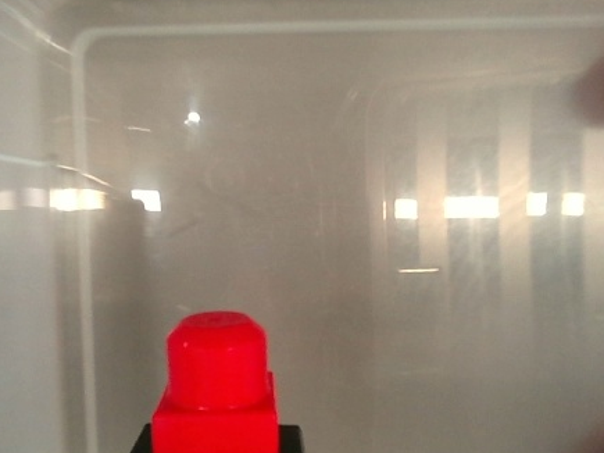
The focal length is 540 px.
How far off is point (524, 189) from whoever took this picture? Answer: Its depth is about 24.6 centimeters.
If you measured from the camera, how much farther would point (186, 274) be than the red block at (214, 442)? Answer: Something like 11.1 centimeters.
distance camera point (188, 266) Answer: About 23.7 centimeters from the camera.
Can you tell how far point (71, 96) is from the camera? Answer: I'd estimate 23.6 centimeters.
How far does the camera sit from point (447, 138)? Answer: 24.4 centimeters.
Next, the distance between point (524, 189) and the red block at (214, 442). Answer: 18.2 centimeters
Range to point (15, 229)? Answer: About 23.4 centimeters from the camera.
